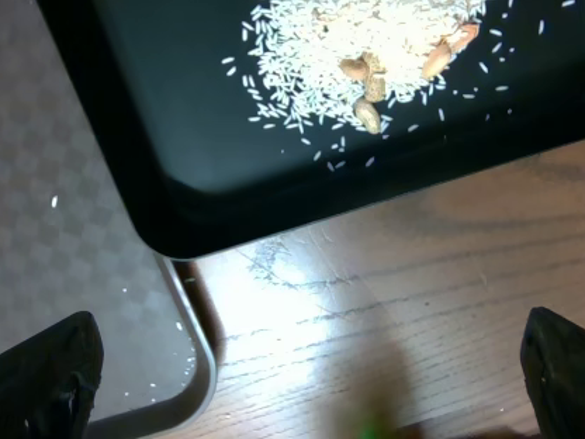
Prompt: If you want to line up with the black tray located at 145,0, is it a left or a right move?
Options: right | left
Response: left

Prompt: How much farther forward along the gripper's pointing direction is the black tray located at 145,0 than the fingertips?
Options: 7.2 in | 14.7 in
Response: 7.2 in

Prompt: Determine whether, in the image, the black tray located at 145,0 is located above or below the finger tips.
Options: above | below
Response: above

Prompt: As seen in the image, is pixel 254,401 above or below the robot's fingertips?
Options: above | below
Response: below

